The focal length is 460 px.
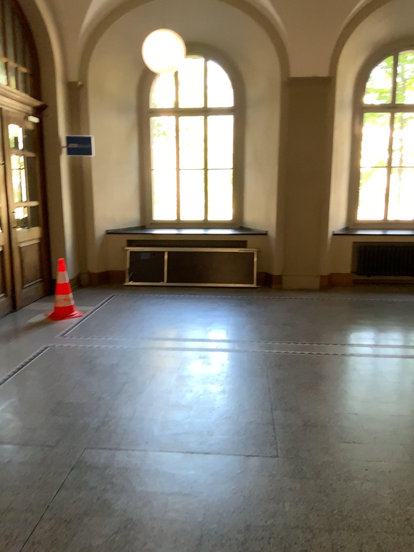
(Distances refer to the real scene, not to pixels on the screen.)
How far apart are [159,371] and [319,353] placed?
1587mm

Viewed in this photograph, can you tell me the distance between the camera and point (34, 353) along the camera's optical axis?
14.6ft

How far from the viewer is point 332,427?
3125mm

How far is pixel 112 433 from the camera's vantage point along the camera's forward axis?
9.99 ft

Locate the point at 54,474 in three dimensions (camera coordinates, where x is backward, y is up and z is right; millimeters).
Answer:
(-2607, -1162, -865)

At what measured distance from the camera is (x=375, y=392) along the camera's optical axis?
3.66 metres

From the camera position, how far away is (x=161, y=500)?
2389 millimetres

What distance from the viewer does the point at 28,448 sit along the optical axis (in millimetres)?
2867

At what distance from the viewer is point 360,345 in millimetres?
4762

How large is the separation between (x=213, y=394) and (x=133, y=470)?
1.09 meters

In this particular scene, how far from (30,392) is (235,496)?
6.49 ft

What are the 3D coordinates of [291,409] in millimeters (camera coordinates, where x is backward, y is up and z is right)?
(-3371, -1027, 624)

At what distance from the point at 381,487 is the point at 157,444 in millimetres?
1333

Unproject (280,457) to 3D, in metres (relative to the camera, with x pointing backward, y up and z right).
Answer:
(-2.78, -1.13, 0.45)

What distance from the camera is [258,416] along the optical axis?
10.8ft

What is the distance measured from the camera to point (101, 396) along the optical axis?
3.57 metres
